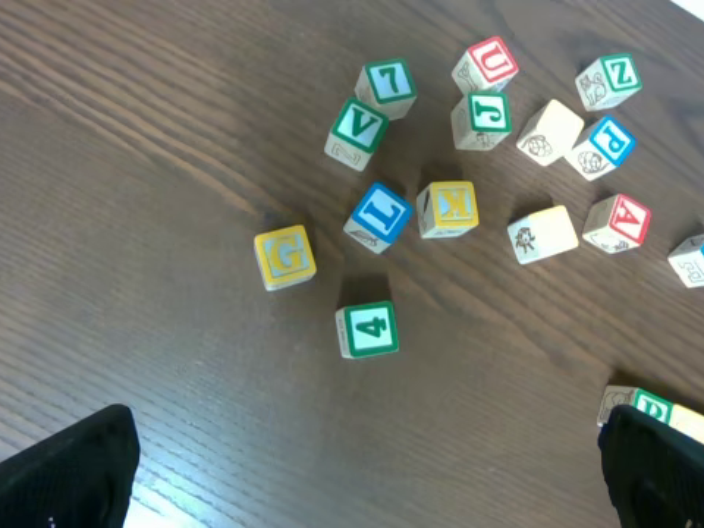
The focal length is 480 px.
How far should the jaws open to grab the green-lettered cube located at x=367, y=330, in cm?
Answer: 3.5 cm
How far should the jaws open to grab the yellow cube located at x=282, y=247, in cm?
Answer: 3.1 cm
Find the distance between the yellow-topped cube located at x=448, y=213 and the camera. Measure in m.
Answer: 0.304 m
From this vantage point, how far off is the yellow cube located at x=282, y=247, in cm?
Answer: 27.8 cm
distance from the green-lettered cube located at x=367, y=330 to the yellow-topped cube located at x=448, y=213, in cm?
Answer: 9.1 cm
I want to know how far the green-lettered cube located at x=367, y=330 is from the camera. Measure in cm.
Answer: 28.0 cm
